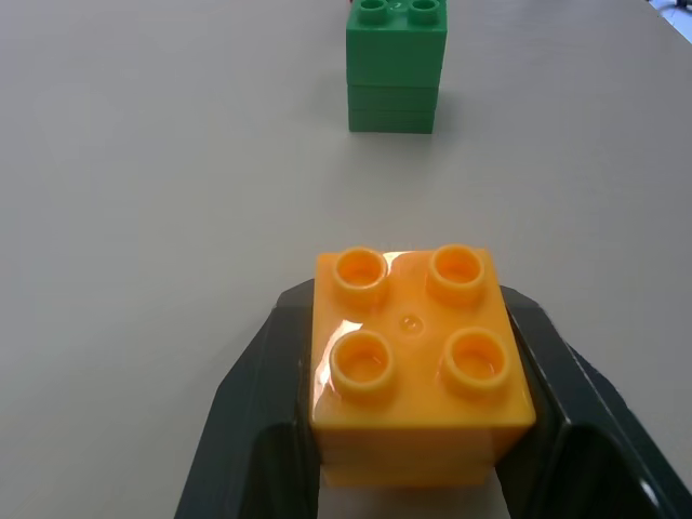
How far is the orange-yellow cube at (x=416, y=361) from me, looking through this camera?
6.5 centimeters.

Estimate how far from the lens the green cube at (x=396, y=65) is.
Estimated at 13.6 centimeters.

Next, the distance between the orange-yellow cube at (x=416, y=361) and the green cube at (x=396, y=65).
Around 10.6 centimeters, point to point.

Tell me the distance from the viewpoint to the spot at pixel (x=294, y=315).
Roughly 7.6 centimeters from the viewpoint.

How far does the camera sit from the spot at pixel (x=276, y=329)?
I'd say 7.2 centimeters.

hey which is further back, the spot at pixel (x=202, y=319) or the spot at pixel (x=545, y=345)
The spot at pixel (x=202, y=319) is farther.

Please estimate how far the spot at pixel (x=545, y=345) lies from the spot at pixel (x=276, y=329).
About 4.4 centimeters.

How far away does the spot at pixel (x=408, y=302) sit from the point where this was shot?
7.2 centimeters from the camera.

